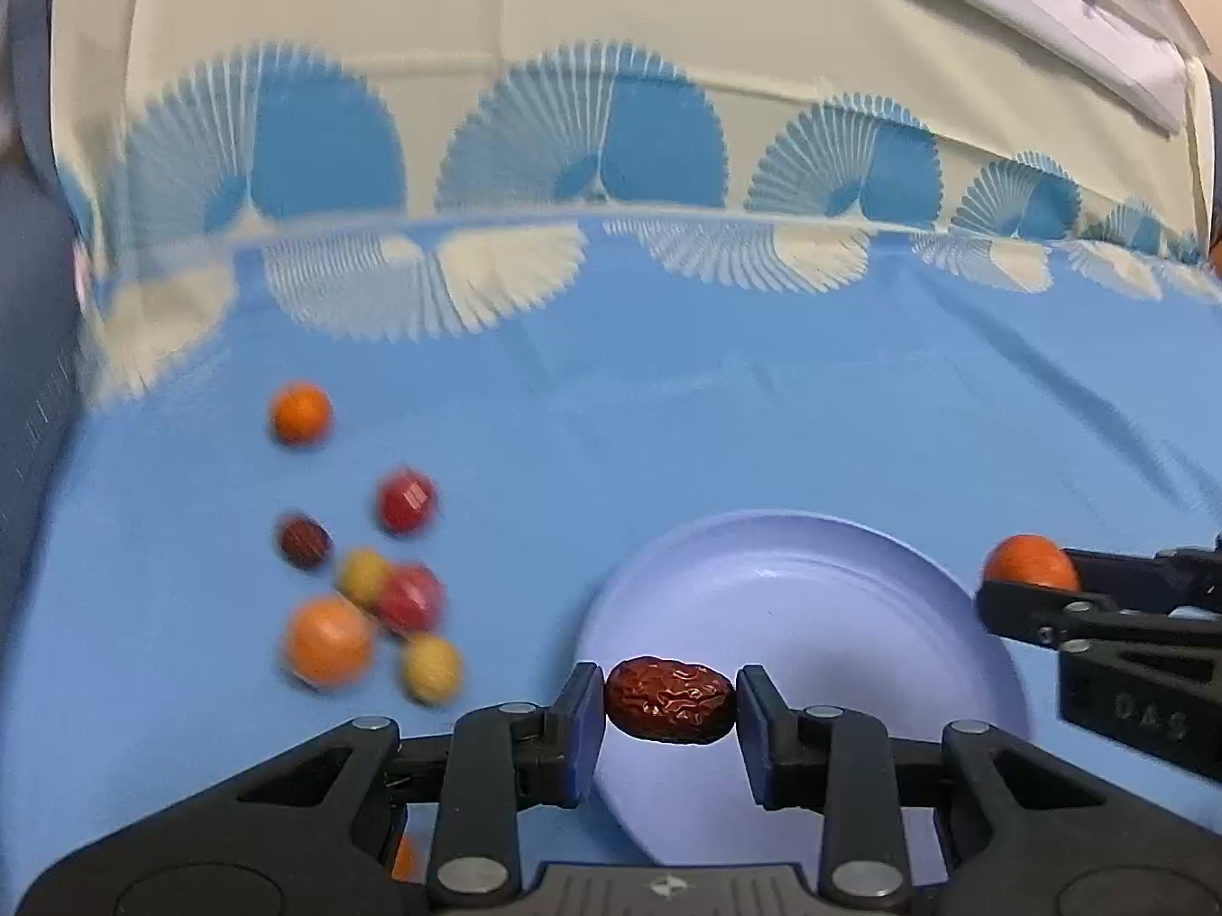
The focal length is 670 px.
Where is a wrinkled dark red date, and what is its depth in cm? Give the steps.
Pixel: (656, 698)
Opposite edges: (663, 741), (677, 661)
Span in pixels = √((677 - 663)² + (741 - 661)²) = 81 px
True span ≈ 1.9 cm
Depth = focal length · true span / span in pixels = 670 · 1.9 / 81 = 15.7 cm
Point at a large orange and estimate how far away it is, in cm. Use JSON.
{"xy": [1026, 555], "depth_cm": 20.4}
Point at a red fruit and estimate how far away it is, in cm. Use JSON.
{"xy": [410, 605], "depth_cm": 27.1}
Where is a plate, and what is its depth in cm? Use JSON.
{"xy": [851, 621], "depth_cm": 31.6}
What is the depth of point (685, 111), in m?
0.544
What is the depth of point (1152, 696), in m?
0.114
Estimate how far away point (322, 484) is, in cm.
33.7
